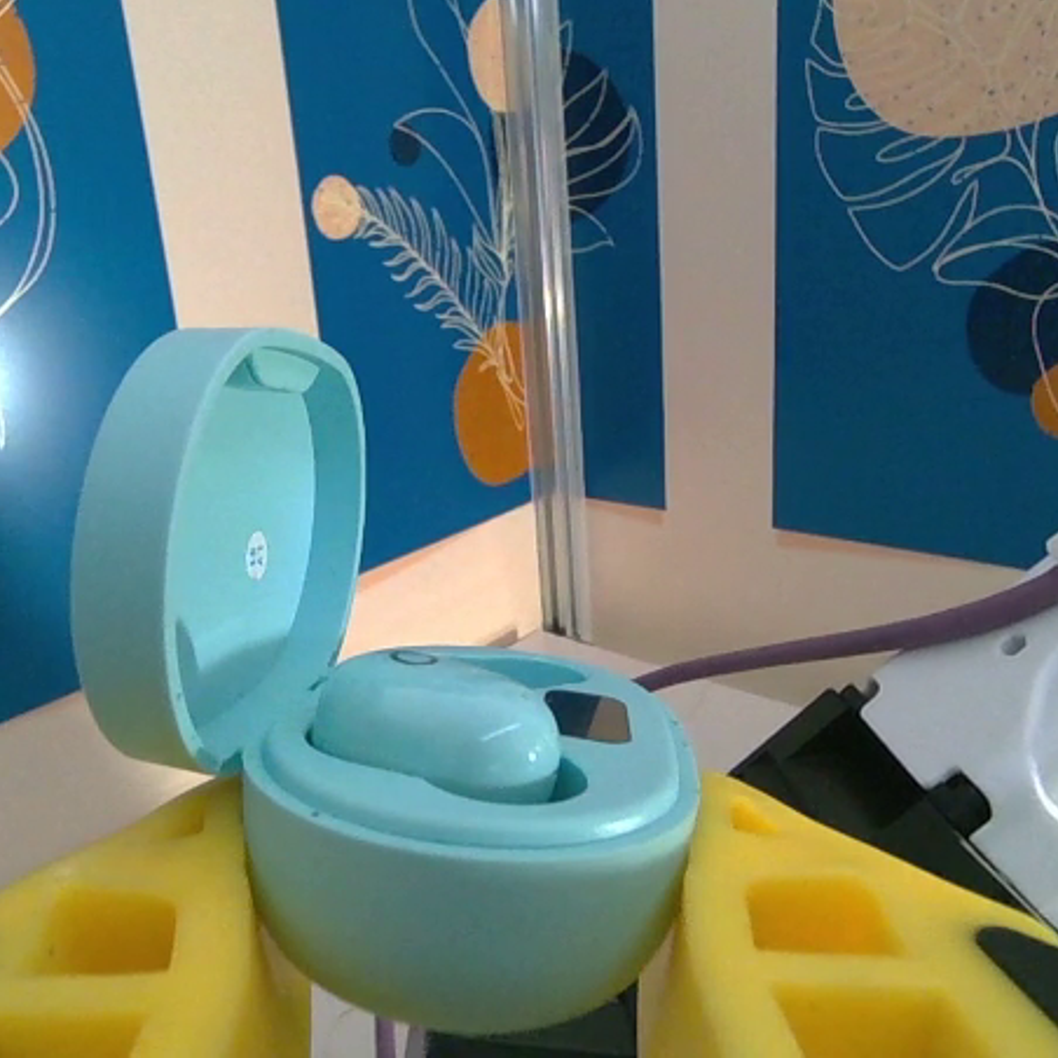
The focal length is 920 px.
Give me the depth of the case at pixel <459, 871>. 6.2 cm
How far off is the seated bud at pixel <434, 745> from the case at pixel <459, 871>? 1.2 cm
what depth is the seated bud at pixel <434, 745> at 7.2 cm
